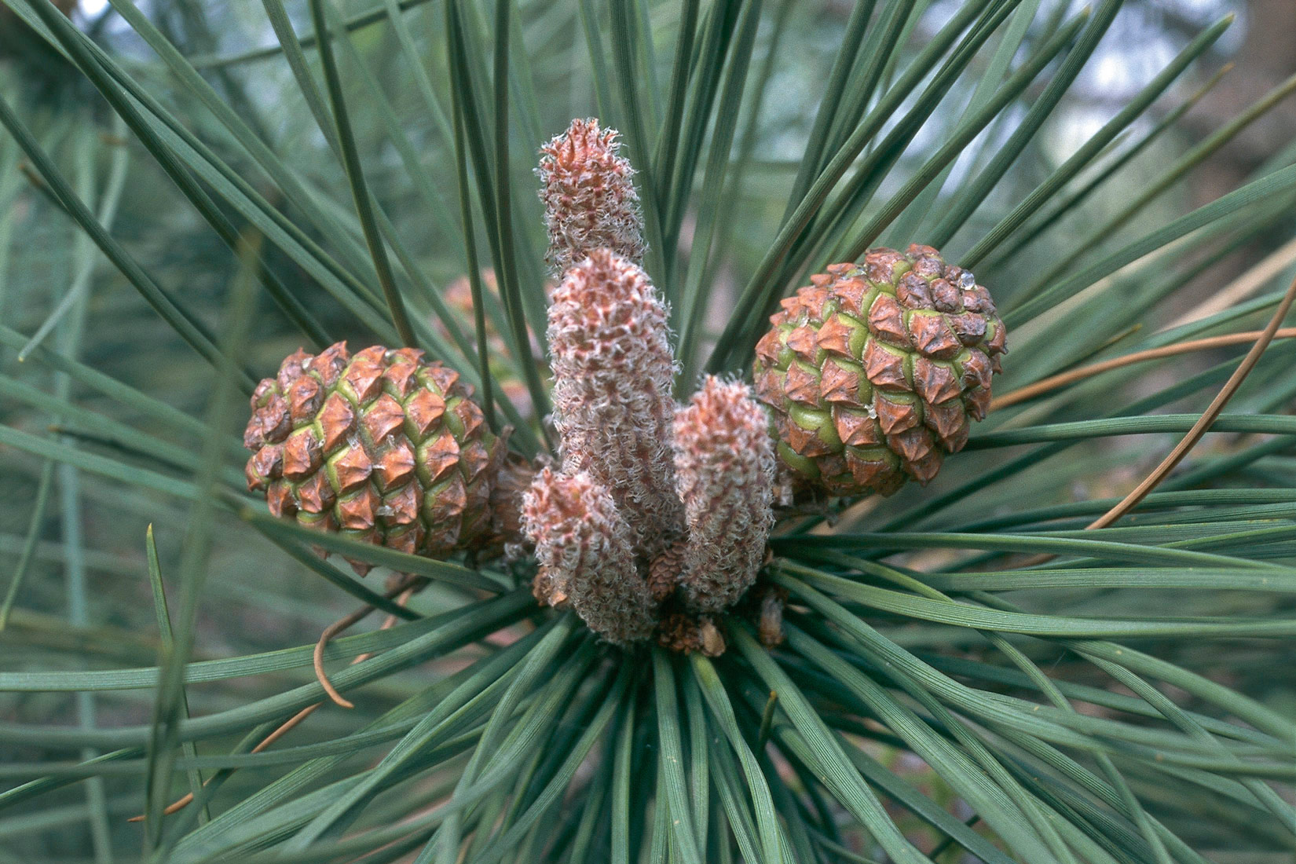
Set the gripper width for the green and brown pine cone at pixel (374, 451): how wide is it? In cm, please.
3.0

